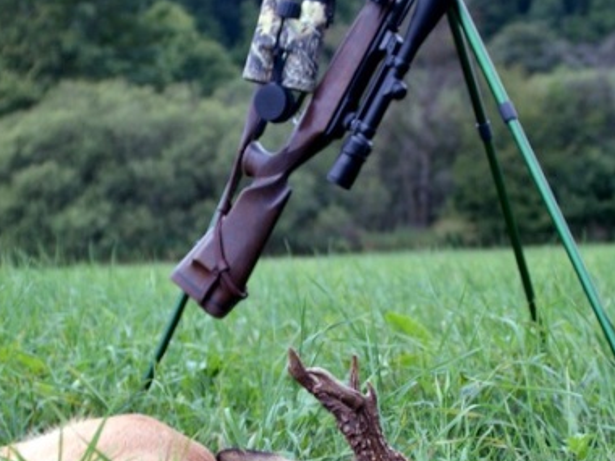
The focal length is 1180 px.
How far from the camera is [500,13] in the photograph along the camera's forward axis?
32.3 metres

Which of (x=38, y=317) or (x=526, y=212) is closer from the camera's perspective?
(x=38, y=317)

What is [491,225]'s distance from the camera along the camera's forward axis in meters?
26.3

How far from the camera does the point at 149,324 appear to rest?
15.0ft

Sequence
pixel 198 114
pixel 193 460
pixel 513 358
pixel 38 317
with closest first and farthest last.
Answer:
pixel 193 460 < pixel 513 358 < pixel 38 317 < pixel 198 114

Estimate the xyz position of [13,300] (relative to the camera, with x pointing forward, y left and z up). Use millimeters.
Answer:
(4582, 1143, -271)

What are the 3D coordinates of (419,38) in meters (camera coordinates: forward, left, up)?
(3.14, -0.30, 0.51)

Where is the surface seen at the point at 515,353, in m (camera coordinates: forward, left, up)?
(3.60, -0.64, -0.38)

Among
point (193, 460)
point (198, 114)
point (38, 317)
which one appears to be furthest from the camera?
point (198, 114)

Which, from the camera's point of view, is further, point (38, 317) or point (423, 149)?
point (423, 149)

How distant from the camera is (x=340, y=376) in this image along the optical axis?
3.66m

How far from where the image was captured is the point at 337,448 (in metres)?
3.27

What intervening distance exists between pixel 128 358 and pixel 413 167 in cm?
2477

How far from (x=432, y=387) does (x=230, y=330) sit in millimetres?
1297

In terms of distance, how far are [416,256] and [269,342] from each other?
15.9 feet

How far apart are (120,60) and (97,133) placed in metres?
5.39

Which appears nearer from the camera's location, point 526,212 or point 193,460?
point 193,460

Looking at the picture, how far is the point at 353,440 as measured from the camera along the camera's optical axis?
267cm

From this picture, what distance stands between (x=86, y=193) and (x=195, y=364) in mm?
19555

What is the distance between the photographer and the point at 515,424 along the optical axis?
10.5 feet

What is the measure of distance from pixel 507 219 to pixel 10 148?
21.4m

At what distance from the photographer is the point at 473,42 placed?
3.48 metres

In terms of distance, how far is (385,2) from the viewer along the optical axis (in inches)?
126
